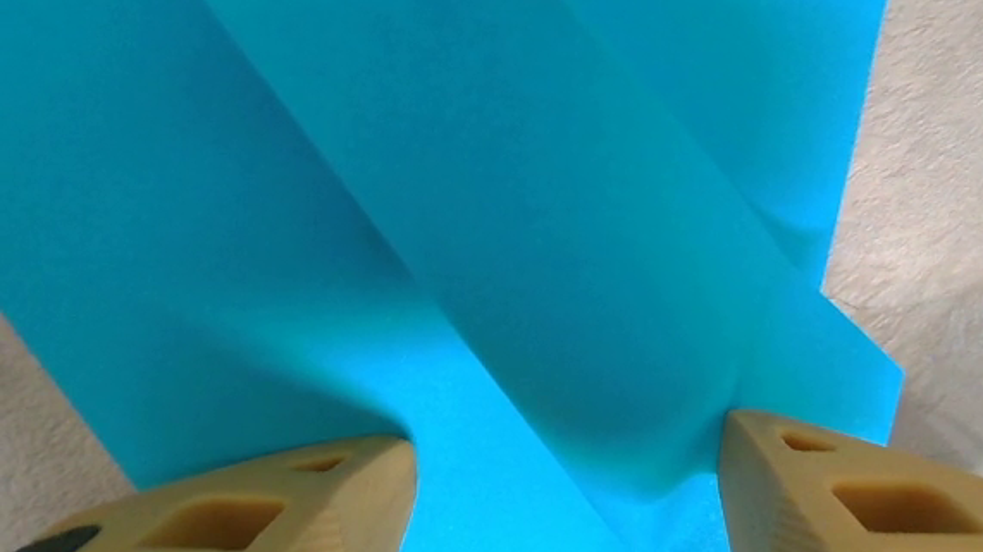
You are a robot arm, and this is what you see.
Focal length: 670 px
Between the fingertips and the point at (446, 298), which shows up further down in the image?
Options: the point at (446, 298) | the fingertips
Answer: the fingertips
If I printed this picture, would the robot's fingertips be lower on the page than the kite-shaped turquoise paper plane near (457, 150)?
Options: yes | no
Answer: yes
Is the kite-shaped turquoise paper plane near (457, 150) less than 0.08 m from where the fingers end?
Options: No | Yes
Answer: Yes
